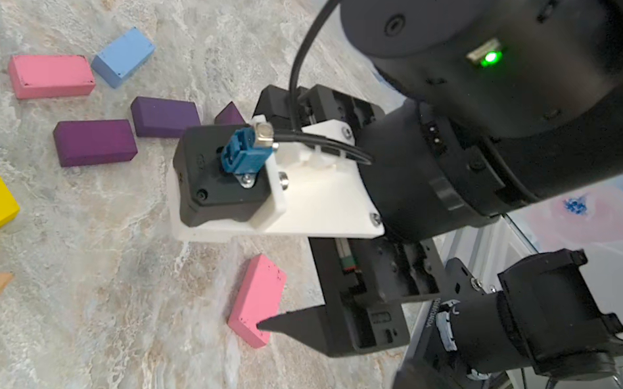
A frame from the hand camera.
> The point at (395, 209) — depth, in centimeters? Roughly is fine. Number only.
22
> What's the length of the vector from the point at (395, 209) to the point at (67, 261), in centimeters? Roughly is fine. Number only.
20
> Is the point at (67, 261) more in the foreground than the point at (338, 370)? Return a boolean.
True
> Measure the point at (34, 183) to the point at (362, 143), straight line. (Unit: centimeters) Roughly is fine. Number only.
21
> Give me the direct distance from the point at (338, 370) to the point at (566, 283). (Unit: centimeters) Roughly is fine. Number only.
19
